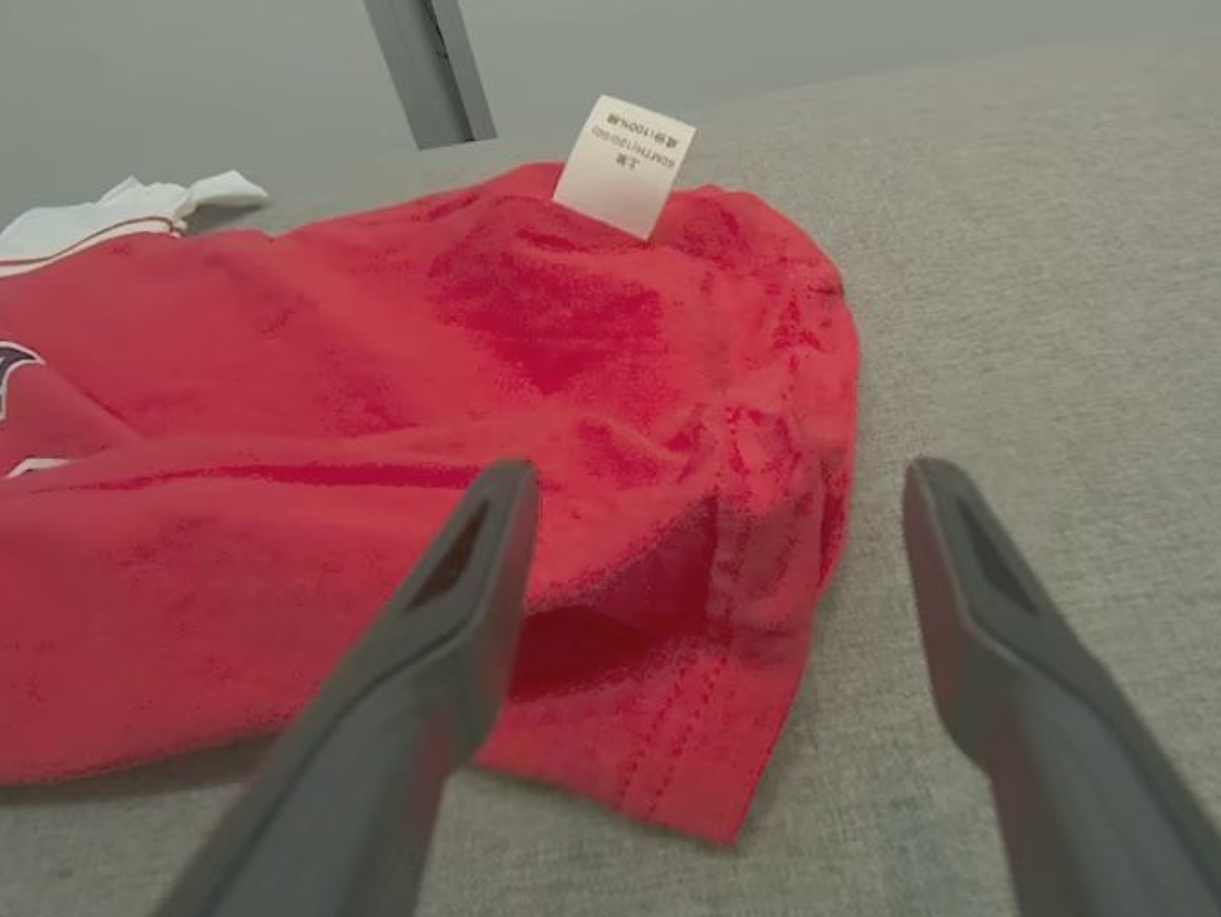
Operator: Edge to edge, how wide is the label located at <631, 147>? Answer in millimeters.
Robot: Somewhere near 25 millimeters.
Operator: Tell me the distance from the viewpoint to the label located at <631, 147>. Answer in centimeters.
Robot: Depth: 21.8 centimeters.
